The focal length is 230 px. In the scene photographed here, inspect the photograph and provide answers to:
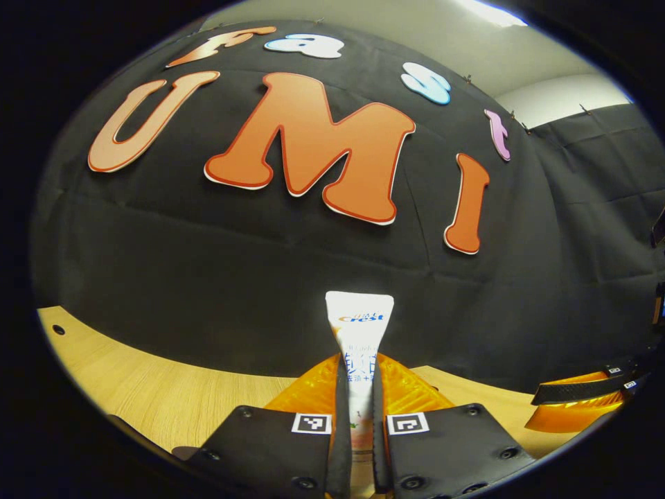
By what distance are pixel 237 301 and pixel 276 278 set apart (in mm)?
90

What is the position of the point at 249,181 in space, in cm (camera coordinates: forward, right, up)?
(35.0, -14.6, 13.2)

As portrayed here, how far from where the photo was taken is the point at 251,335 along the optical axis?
383 millimetres

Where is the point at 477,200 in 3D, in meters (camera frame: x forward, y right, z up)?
(0.563, 0.442, 0.177)

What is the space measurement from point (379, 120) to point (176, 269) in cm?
54.1

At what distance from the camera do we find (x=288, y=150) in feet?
1.195

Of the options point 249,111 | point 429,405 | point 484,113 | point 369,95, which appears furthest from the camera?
point 484,113

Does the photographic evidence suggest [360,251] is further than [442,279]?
No

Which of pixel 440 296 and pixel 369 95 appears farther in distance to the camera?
pixel 440 296

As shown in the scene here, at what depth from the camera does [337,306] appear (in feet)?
0.454

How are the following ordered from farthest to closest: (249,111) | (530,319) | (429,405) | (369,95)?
(530,319), (369,95), (249,111), (429,405)

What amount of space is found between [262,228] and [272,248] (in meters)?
0.044

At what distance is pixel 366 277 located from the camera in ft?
1.498

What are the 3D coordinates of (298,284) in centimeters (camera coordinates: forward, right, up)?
(40.7, -6.5, -7.4)

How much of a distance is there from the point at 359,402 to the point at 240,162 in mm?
402

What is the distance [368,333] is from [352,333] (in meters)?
0.010

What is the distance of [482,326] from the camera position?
61.9cm

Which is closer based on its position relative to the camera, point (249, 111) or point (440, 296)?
point (249, 111)

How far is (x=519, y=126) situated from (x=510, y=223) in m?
0.727

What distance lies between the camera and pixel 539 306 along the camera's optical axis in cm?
48.3

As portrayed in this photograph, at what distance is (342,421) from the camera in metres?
0.061

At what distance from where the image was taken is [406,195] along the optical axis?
1.534 ft

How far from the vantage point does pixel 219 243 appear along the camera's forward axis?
349 mm
